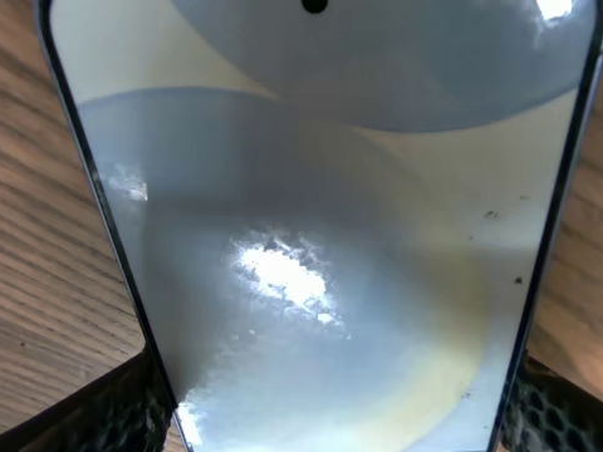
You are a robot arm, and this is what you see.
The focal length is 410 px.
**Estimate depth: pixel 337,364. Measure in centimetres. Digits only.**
8.6

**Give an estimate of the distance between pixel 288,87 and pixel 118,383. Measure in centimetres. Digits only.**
6.1

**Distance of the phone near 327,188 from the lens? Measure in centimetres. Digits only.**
6.9

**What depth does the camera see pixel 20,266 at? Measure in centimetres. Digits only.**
9.0

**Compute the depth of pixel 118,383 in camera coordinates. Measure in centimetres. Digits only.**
7.8

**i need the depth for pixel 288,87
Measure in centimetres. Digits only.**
6.2

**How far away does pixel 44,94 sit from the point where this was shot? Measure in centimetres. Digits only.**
7.1

